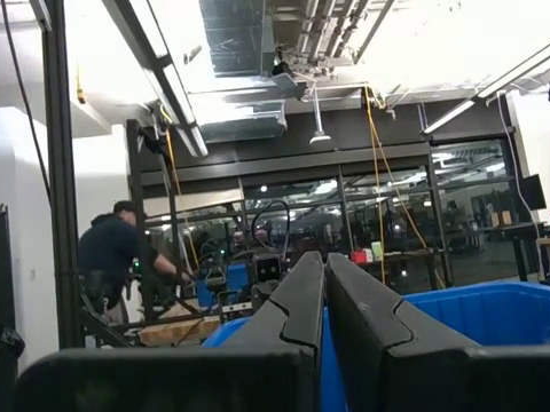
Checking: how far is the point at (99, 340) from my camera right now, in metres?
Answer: 0.792 m.
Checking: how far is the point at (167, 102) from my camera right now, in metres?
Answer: 3.065 m.
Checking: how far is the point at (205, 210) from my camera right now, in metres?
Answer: 5.112 m.
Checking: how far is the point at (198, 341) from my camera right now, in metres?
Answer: 1.776 m.
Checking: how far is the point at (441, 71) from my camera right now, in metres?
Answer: 4.216 m.
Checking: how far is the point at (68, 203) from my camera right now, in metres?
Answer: 0.771 m.
